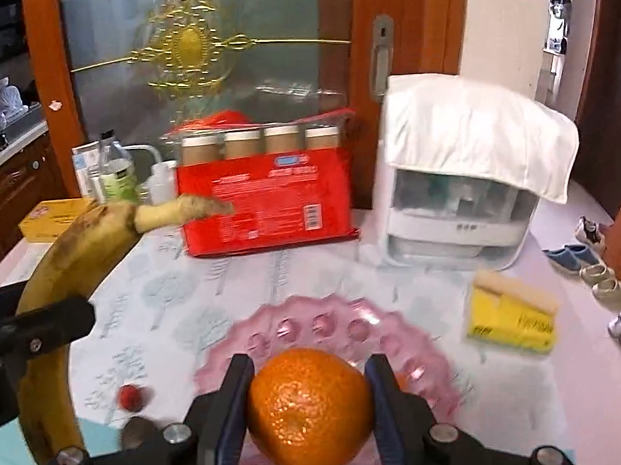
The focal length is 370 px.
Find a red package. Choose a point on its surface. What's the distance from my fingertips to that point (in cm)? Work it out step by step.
Where the fingertips would meet: pixel (312, 368), depth ≈ 12.9 cm
Red package: pixel (285, 198), depth ≈ 57.6 cm
Ahead = object depth − fingertip depth = 57.6 − 12.9 = 44.7 cm
Right of the fingertips ≈ -3.8 cm
Down from the fingertips ≈ -14.8 cm
Straight-line distance = √(ahead² + right² + down²) = √(44.7² + (-3.8)² + (-14.8)²) = 47.2 cm
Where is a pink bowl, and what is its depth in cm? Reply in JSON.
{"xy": [359, 330], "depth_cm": 44.6}
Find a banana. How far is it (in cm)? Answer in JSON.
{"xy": [90, 248], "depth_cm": 14.0}
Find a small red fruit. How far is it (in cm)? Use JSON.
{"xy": [129, 394], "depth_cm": 38.3}
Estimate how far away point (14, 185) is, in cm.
123.3
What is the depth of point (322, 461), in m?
0.092
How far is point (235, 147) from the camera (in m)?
0.550
